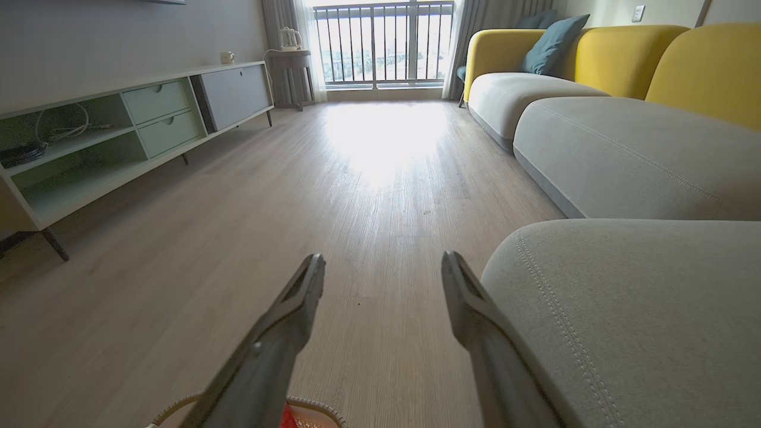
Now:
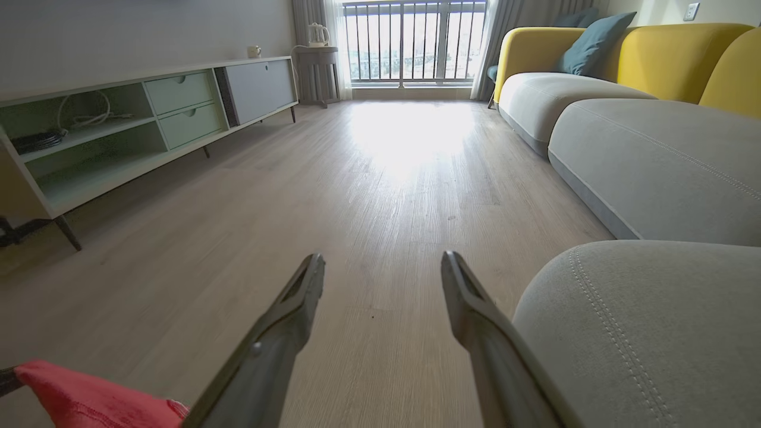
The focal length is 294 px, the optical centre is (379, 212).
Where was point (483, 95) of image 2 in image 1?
[454, 94]
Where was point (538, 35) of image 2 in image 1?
[502, 37]
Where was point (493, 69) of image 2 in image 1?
[462, 69]
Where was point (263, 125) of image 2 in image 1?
[239, 129]
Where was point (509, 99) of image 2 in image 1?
[477, 99]
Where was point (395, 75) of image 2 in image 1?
[368, 75]
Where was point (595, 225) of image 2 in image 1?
[555, 213]
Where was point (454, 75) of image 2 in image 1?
[425, 75]
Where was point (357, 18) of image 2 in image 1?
[328, 20]
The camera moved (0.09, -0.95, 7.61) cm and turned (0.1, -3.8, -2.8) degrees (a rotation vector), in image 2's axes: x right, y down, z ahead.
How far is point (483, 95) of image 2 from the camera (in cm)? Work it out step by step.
In image 1: (454, 94)
Lens distortion: small
Corrected for the turn = (454, 94) rotated by (-0.1, 3.8, 2.8) degrees = (481, 97)
Disparity in x = 481 - 483 = -2 px, too small to triangulate
Depth ~ 319.8 cm
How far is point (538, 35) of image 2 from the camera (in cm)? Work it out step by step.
In image 1: (502, 37)
Lens distortion: small
Corrected for the turn = (502, 37) rotated by (-0.1, 3.8, 2.8) degrees = (534, 39)
Disparity in x = 534 - 538 = -4 px, too small to triangulate
Depth ~ 216.6 cm
